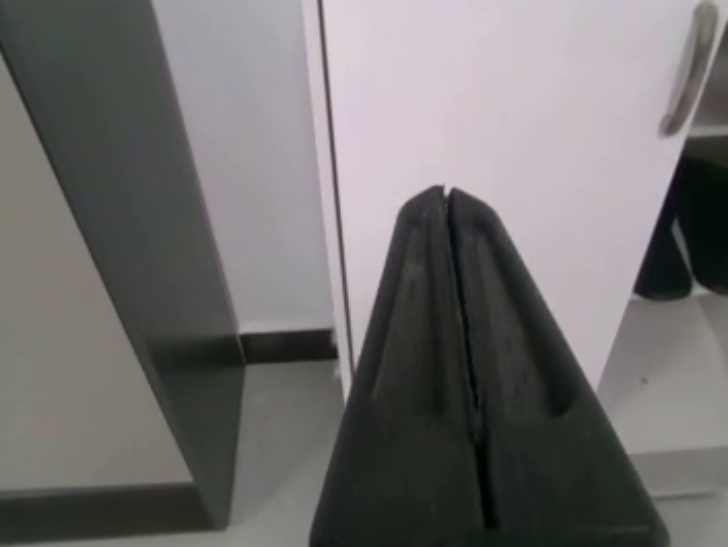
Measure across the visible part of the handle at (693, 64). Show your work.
Actual span ≈ 9.7 cm
Edges: (673, 134), (711, 3)
Span in the image = √((711 - 673)² + (134 - 3)²) = 136 px
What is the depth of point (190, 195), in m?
0.852
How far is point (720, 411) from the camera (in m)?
0.904
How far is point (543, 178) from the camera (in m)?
0.531
